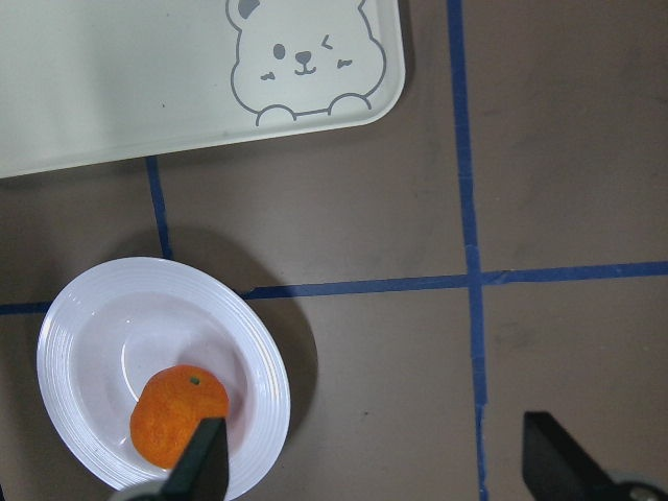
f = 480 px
Straight-line distance, pixel [471, 196] to pixel [520, 185]? Answer in cm. Digits only.
3.4
Is pixel [279, 144] less than 60 cm out from the lens?
yes
Report the depth value at pixel [547, 161]. Answer in cm. Digits only.
33.5
Find the depth of pixel [520, 185]. Answer in cm. Digits only.
34.1
Camera-to-pixel [592, 447] range? Answer in cm. Digits only.
37.2
how far away is pixel [52, 223] from the camera in this shot
Answer in cm. Digits only.
41.2
What is the depth value of pixel [471, 196]? Answer in cm. Digits only.
34.9
